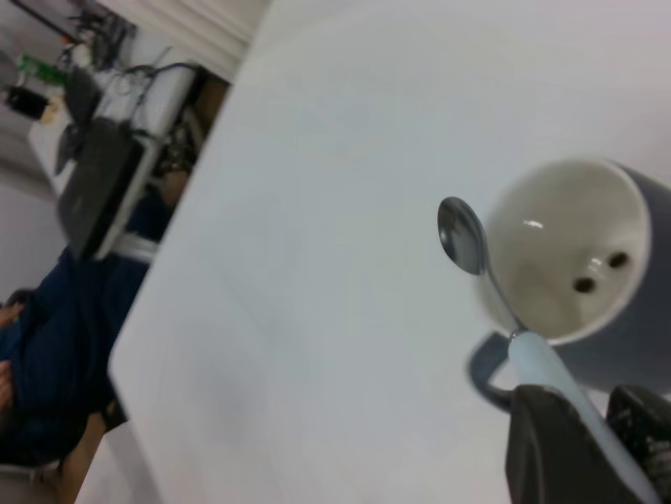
In this photo, of the point at column 330, row 205 and the grey cup at column 630, row 347, the one closer to the camera is the grey cup at column 630, row 347.
The estimated distance from the grey cup at column 630, row 347 to the point at column 552, row 72 is 210 mm.
Straight-line distance, the point at column 47, row 308 to the point at column 385, row 400: 1855 mm.
From the camera's viewpoint, the closer of the point at column 192, row 68 and the point at column 552, row 72 is the point at column 552, row 72.
In the real scene, the point at column 633, row 90 and the point at column 550, row 194 are separated by 121 mm, point to point.
The 3D distance between the point at column 330, row 205 and the point at column 192, row 68 comes to 732 mm.
